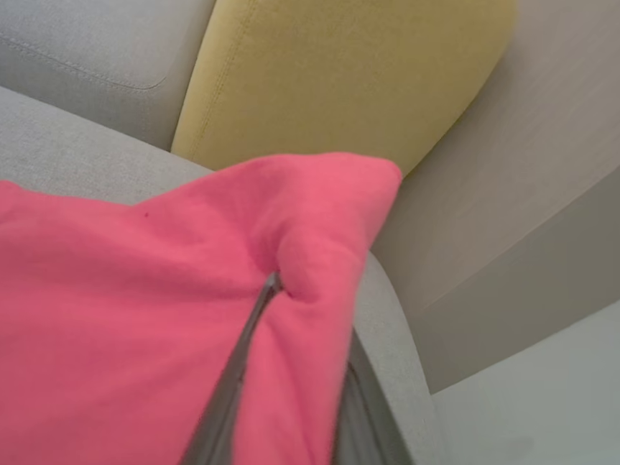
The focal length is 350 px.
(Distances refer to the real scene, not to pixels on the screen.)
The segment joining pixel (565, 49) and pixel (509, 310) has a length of 0.304 m.
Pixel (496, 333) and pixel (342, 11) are 0.455 m apart.
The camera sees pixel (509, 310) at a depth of 0.461 m.
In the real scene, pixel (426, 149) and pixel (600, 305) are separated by 0.319 m, point to point.
